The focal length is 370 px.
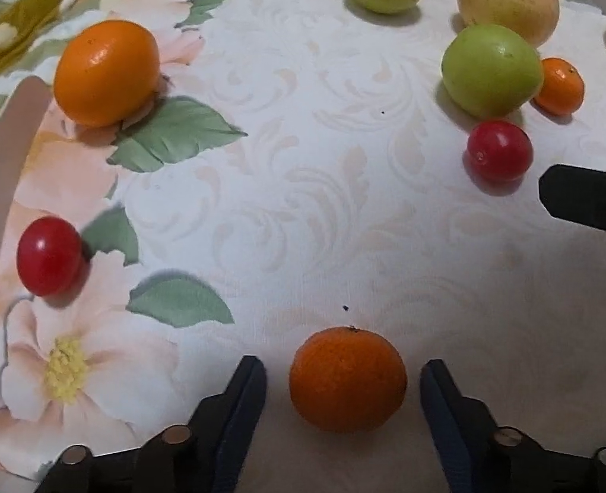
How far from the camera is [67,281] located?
128mm

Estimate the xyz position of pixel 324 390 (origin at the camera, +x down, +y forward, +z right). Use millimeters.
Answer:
(39, 94, 5)

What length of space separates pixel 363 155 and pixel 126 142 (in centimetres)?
11.8

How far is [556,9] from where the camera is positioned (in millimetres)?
156

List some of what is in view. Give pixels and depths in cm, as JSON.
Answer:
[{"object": "mandarin", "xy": [348, 380], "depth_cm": 9.3}]

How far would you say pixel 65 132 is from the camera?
0.551ft

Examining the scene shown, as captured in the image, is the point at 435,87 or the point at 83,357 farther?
the point at 435,87

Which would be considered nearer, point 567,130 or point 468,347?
point 468,347

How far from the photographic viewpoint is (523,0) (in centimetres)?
15.2

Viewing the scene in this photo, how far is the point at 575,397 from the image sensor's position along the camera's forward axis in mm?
113

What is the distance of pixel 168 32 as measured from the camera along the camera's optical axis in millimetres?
204

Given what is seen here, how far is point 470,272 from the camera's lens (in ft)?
0.451

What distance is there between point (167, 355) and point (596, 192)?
0.514 feet

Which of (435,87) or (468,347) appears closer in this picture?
(468,347)

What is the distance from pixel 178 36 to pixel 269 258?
0.169m

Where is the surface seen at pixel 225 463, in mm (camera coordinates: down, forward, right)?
(49, 72, -19)

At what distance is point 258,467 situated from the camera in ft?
0.346

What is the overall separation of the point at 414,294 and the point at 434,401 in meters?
0.049
